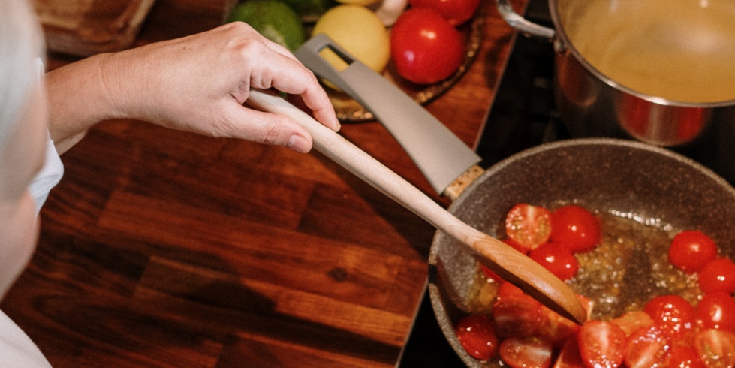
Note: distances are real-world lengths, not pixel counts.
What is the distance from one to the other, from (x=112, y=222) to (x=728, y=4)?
2.47ft

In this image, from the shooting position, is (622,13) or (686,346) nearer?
(686,346)

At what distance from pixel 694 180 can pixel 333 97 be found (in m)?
0.41

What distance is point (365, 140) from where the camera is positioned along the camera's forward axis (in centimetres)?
82

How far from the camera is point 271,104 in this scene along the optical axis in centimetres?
57

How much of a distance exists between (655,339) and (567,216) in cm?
15

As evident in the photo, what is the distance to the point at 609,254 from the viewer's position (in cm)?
72

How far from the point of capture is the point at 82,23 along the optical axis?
910 millimetres

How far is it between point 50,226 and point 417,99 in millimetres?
462

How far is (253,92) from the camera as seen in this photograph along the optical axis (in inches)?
22.7

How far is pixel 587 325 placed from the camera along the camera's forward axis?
0.61m

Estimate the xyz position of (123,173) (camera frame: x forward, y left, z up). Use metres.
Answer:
(0.83, 0.30, 0.01)

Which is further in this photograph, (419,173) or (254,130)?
(419,173)

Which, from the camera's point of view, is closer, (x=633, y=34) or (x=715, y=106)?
(x=715, y=106)

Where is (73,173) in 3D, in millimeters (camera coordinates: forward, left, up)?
(834, 364, 13)

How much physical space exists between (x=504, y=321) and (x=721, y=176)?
0.29 meters

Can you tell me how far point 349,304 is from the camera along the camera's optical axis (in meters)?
0.72

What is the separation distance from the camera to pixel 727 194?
0.65 m

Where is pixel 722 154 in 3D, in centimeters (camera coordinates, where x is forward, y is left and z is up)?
(68, -36, 3)

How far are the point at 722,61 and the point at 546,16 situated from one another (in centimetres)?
21

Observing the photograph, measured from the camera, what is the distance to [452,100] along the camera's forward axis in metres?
0.85
